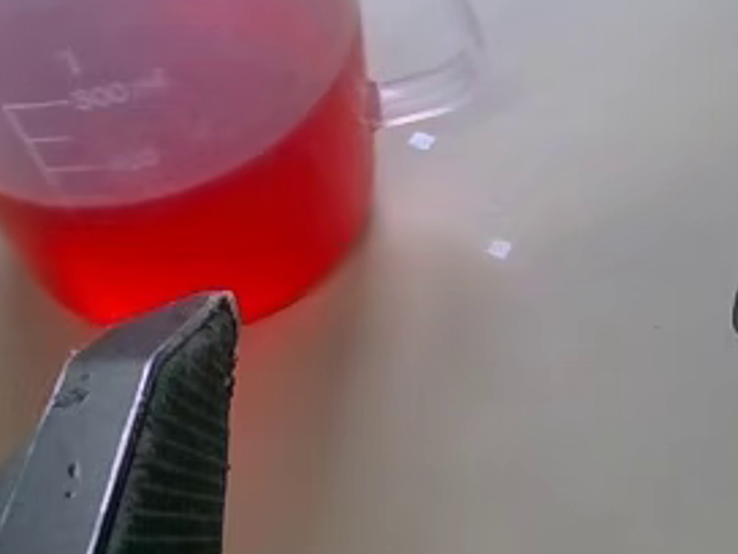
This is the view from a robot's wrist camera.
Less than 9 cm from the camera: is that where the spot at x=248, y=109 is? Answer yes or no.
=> No
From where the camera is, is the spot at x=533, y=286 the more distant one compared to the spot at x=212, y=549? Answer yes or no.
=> Yes
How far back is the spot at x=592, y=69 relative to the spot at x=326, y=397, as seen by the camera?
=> 4.1 cm
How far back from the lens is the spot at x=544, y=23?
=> 27.2 cm
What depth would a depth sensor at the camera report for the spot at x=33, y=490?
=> 6.7 cm
